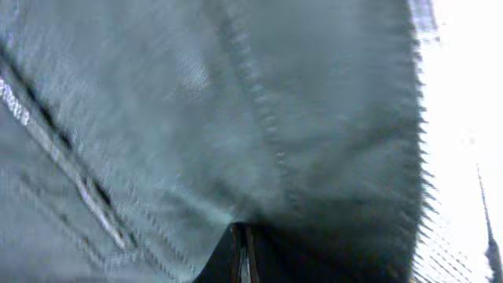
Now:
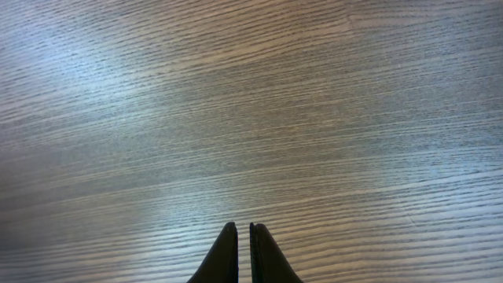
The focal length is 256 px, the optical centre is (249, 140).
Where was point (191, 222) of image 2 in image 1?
out of view
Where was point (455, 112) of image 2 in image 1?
out of view
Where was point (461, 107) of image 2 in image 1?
out of view
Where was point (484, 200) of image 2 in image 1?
out of view
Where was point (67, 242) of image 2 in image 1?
out of view
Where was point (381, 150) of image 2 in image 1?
out of view
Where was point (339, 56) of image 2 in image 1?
out of view
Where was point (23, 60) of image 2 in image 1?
out of view
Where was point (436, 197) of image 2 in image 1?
out of view
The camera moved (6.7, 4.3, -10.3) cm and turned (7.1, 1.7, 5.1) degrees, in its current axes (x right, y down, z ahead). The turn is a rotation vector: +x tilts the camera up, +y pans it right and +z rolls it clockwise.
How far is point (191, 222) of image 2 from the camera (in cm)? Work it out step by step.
Same point in image 1: out of view, so can't triangulate
Depth by eye ~ 23.1 cm
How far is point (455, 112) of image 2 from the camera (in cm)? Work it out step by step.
Same point in image 1: out of view, so can't triangulate
Depth by eye ~ 18.4 cm
